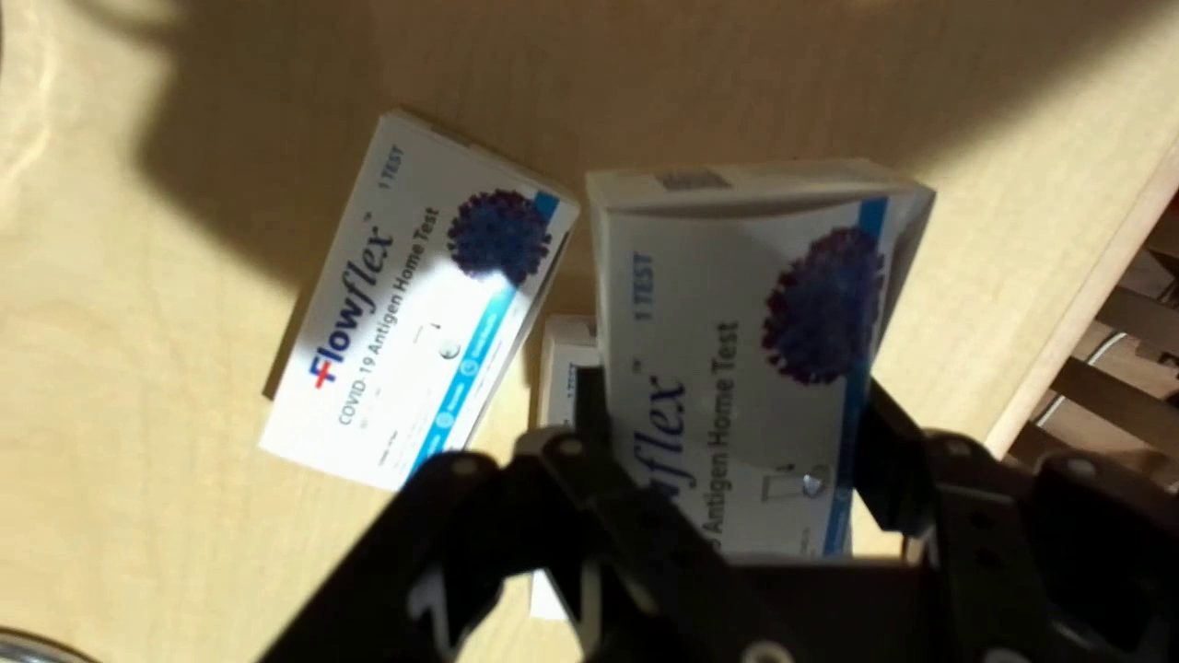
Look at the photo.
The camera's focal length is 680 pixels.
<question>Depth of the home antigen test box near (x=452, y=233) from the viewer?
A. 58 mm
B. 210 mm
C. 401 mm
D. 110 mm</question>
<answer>B</answer>
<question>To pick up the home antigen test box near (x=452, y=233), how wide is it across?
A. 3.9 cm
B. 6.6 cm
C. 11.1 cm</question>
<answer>B</answer>
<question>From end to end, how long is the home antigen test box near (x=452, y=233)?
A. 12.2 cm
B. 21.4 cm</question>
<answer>A</answer>
